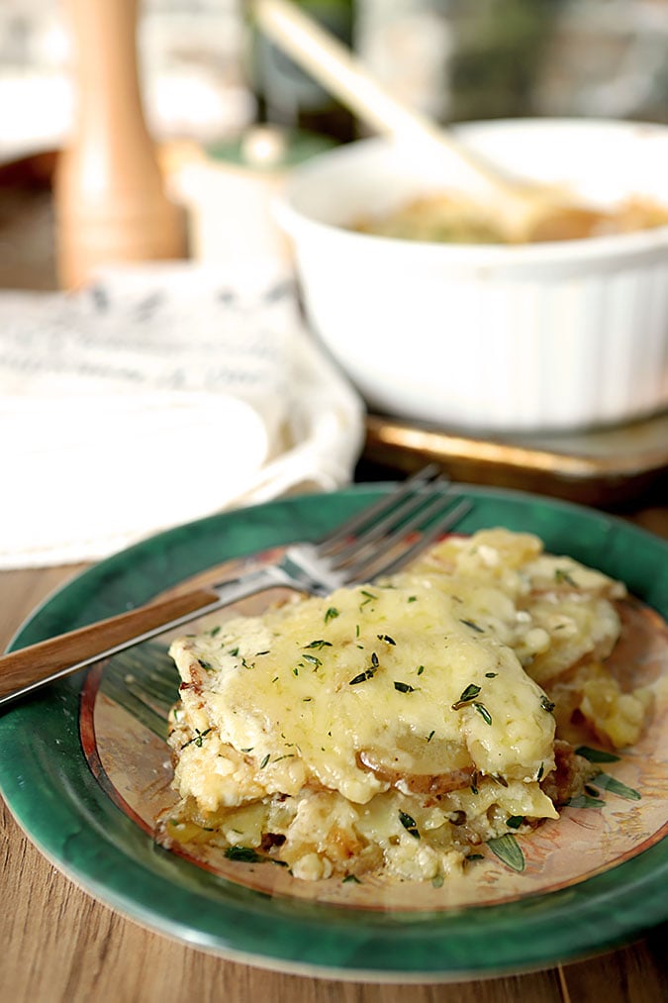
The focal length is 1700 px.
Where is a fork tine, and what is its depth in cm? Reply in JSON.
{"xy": [417, 546], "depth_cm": 51.0}
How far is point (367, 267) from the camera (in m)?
0.59
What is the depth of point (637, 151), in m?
0.68
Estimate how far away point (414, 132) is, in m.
0.66
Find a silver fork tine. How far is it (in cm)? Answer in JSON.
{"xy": [377, 510], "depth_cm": 52.3}
